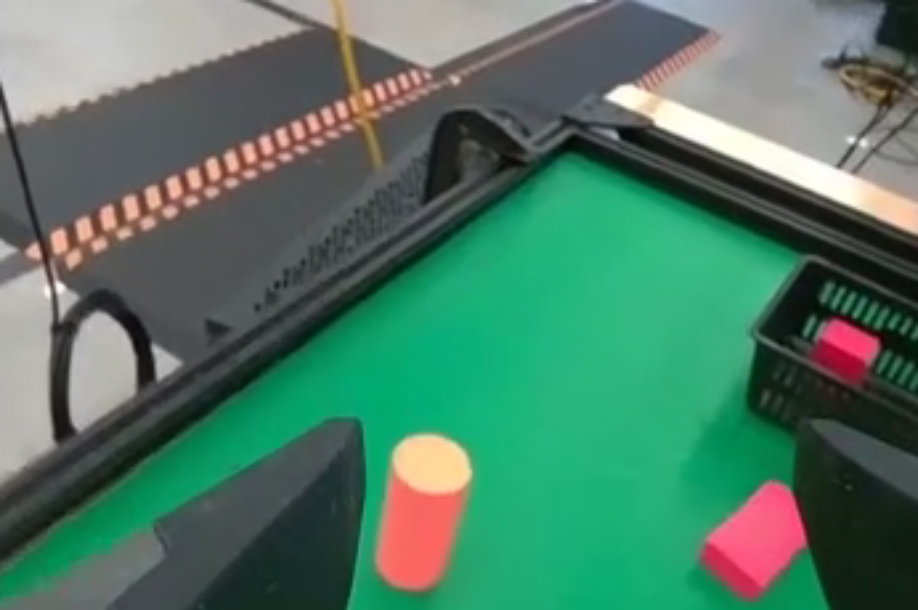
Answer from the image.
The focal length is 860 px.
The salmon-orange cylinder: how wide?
Approx. 3.0 centimetres

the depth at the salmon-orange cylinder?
Approx. 31.8 centimetres

